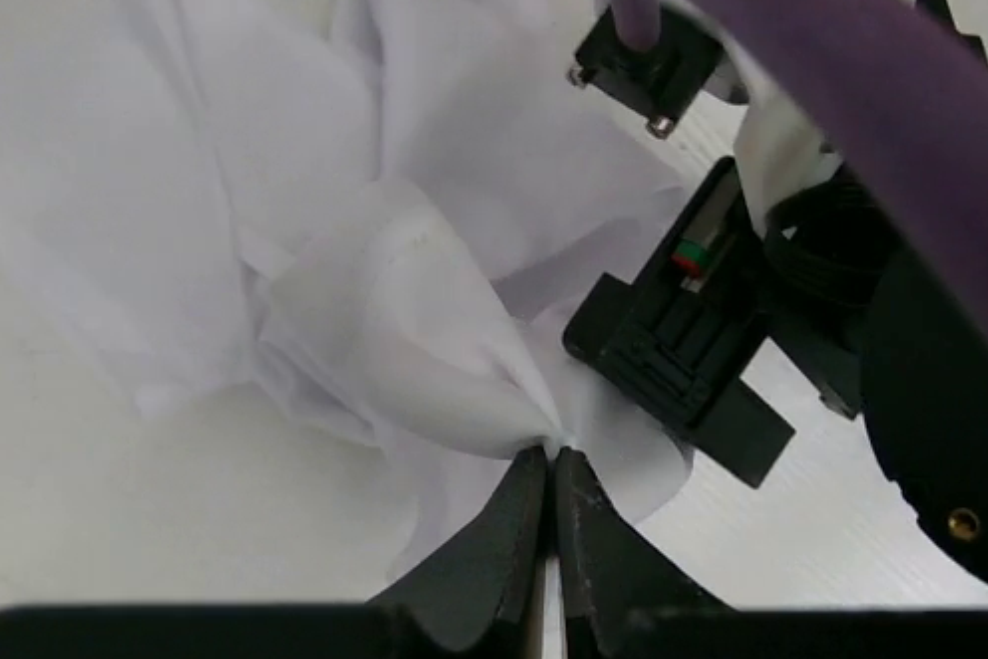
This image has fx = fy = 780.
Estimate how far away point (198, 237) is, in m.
0.354
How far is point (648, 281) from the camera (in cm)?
18.6
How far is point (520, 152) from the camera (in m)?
0.356
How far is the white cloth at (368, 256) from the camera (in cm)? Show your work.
True size ~ 25.2 cm
Endpoints: (136, 406), (596, 109)
Size in the image = sqrt((596 - 136)**2 + (406 - 109)**2) = 548 px
Depth = focal length * true size / size in the image = 780 * 25.2 / 548 = 35.9 cm
